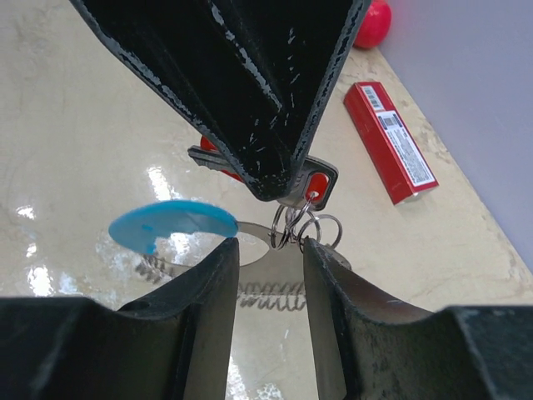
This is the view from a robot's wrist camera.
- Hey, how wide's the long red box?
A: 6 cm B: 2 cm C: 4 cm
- A
